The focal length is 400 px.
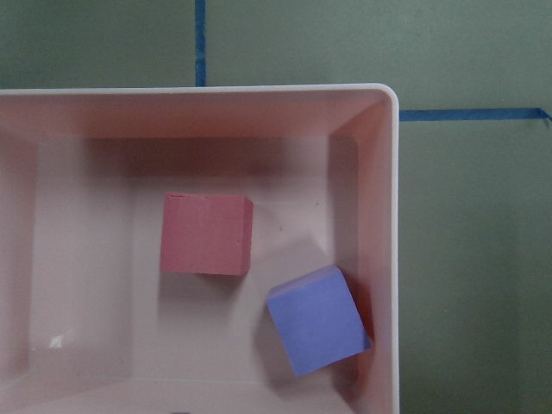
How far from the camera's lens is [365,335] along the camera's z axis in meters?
0.30

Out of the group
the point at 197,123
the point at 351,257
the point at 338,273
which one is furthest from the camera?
the point at 351,257

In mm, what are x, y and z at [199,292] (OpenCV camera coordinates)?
(-70, 79, 363)

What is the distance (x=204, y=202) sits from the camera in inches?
12.10

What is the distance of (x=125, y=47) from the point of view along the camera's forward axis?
0.38 metres

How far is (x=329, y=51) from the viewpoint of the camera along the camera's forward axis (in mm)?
372

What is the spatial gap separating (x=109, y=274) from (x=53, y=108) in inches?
6.05

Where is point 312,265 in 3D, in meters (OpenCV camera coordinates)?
(0.032, 0.054, 0.359)

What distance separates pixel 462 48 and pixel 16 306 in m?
0.47

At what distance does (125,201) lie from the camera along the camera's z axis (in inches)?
14.64

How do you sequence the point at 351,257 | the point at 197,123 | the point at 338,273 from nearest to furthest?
the point at 338,273 → the point at 197,123 → the point at 351,257

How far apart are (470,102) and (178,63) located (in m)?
0.27

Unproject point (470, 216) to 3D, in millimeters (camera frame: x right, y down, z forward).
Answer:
(172, 10, 355)

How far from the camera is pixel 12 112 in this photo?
0.31 m

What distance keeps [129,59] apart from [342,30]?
8.06 inches

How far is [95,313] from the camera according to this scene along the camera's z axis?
1.204ft

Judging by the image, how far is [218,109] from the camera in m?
0.30

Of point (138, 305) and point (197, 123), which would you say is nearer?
point (197, 123)

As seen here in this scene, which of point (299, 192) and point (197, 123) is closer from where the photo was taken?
point (197, 123)

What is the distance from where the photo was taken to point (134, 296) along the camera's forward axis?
0.37m

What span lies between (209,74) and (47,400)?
0.32 m

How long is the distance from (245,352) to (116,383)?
120 millimetres

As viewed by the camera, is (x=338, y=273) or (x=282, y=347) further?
(x=282, y=347)
